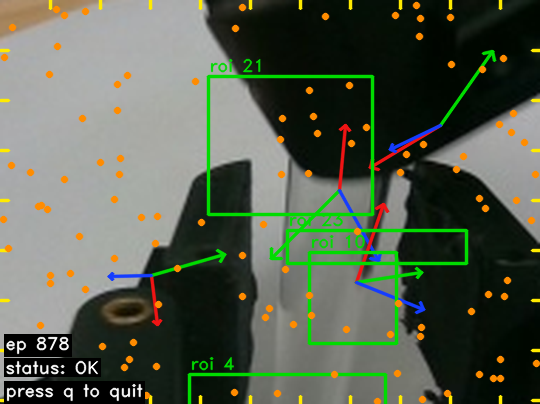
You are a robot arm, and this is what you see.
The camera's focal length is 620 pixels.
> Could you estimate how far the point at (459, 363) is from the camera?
8.2 centimeters
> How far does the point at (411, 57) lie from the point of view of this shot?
6.1 centimeters
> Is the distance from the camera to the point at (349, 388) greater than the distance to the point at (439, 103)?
yep
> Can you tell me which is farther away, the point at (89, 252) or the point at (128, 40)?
the point at (128, 40)
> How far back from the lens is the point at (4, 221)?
26.9 centimeters
